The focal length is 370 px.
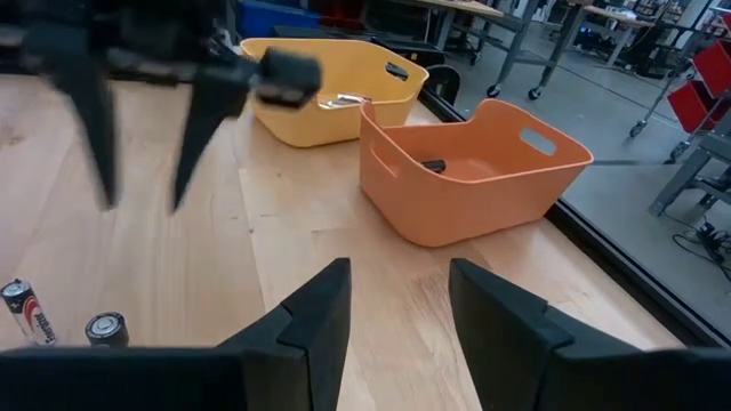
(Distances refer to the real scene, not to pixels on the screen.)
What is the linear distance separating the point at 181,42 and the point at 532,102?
4.00 m

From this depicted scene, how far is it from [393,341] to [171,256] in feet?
0.53

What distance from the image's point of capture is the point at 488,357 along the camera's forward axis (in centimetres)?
8.0

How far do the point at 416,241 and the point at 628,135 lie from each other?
4027 millimetres

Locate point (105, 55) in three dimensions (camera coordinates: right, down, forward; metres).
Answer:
(-0.132, -0.077, 0.185)

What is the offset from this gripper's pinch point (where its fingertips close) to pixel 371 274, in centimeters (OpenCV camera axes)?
(-0.8, 3.2, 17.2)

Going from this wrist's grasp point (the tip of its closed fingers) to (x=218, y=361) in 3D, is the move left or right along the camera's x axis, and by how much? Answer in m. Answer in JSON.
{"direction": "left", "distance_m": 0.025}

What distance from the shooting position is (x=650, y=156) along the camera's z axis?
311.4 centimetres

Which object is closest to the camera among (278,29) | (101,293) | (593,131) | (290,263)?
(101,293)

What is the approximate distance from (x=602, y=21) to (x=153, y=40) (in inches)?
246.69

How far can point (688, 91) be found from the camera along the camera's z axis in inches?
120.84

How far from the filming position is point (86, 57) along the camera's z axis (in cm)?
17.2

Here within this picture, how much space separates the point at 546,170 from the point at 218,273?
10.25 inches

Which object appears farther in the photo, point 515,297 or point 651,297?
point 651,297

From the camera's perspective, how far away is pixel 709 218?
7.866 feet

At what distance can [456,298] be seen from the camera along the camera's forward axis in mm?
100

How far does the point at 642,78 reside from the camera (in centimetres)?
509.2

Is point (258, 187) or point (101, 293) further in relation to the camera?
point (258, 187)

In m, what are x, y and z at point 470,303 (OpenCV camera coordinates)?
(0.025, 0.023, 0.091)

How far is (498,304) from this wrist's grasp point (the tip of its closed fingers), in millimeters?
37

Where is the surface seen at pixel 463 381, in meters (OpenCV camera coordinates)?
(0.058, 0.106, 0.225)

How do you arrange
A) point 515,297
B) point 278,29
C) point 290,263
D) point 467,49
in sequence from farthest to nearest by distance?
point 467,49
point 278,29
point 290,263
point 515,297

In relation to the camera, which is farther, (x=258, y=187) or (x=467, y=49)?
(x=467, y=49)

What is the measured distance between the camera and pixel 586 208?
2219 mm

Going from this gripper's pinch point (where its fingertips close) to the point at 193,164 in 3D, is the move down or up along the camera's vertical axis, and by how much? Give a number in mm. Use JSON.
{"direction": "up", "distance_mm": 42}

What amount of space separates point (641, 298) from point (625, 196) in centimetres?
259.7

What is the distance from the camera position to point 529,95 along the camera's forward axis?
3691 mm
